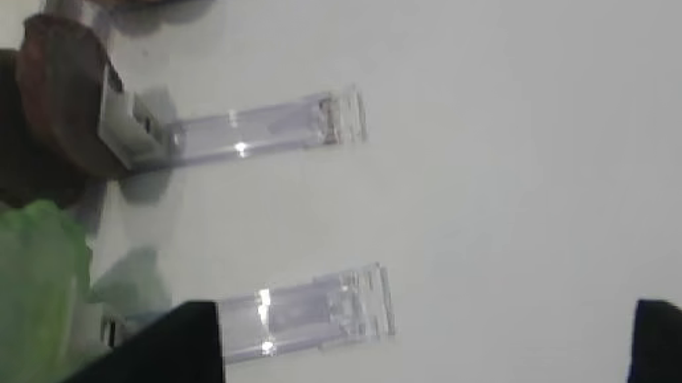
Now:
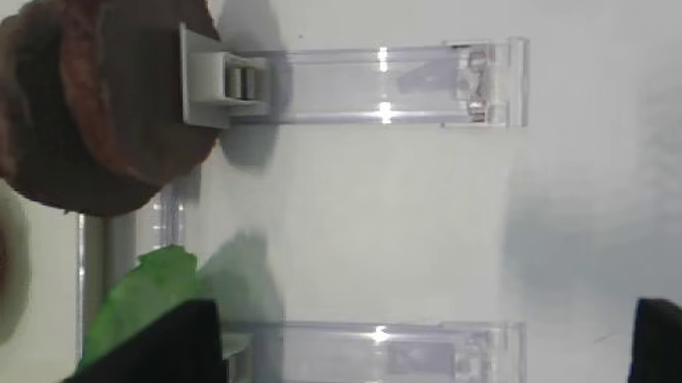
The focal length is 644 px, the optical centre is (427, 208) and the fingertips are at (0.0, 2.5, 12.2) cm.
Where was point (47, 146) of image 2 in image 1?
out of view
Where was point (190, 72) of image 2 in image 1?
[107, 104]
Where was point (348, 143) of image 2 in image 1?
[230, 171]
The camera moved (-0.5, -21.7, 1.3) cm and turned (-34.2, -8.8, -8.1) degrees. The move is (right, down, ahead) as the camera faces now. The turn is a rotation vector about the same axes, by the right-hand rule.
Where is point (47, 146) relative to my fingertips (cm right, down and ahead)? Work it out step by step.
Same point in image 1: out of view, so can't triangulate
Estimated depth ≈ 23.9 cm
Right of the camera ≈ -13.9 cm
Down from the camera ≈ -2.3 cm
Offset = (right, down, depth) - fingertips = (-13.9, -2.3, 23.9) - (0.0, 2.5, 12.2) = (-13.9, -4.8, 11.7) cm
Would the fingertips close on that exact spot? no
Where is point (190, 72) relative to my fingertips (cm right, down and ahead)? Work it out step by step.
Same point in image 1: (107, 104)
Lens distortion: small
Corrected for the turn = (107, 104) rotated by (34.2, 8.8, 8.1) degrees = (188, -429)
Shift in y = -429 - 72 = -501 px
Pixels from centre = -429 - 208 = -637 px
Depth = (focal length · move down - pixels from centre · move ahead) / shift = (644 · (-21.7) - (-637) · 1.3) / (-501) = (-13974.8 - (-828.1)) / (-501) = -13146.7 / (-501) = 26.2 cm
Right of the camera = (x - centre x) · depth / focal length = (190 - 427) · 26.2 / 644 = -9.6 cm
Down from the camera = (y - centre y) · depth / focal length = (72 - 208) · 26.2 / 644 = -5.5 cm
Offset = (right, down, depth) - fingertips = (-9.6, -5.5, 26.2) - (0.0, 2.5, 12.2) = (-9.6, -8.0, 14.0) cm
Would the fingertips close on that exact spot? no
